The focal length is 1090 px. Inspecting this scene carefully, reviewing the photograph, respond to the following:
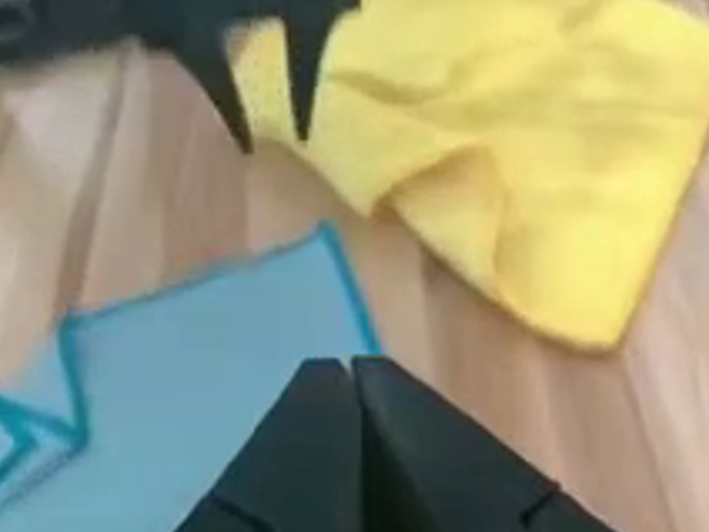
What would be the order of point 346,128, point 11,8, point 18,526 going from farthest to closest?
1. point 11,8
2. point 346,128
3. point 18,526

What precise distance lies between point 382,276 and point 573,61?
17.6 cm

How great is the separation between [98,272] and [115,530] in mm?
164

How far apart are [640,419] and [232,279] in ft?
0.683

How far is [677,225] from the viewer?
19.82 inches

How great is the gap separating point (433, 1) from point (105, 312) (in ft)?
0.898

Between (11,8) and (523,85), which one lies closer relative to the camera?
(523,85)

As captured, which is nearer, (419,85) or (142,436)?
(142,436)

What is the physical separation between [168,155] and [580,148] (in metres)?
0.234

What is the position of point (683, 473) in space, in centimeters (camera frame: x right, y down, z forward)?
(11.8, 7.5, 41.5)

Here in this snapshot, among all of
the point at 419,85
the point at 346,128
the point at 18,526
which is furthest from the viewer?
the point at 419,85

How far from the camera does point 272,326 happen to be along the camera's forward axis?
1.677ft

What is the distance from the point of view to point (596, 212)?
1.692 ft

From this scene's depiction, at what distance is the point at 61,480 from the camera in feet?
1.552

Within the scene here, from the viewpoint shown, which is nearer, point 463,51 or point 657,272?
point 657,272

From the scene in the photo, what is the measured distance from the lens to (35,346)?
0.538 metres

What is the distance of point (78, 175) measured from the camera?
0.637 m

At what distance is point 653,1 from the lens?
0.605 m

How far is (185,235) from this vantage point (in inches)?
22.67

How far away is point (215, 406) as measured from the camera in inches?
19.08

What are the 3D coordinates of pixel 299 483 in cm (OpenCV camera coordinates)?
(-0.4, 1.5, 7.8)

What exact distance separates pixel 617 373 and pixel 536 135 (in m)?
0.156

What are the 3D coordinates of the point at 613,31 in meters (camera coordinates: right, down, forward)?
(0.139, -0.128, 0.605)
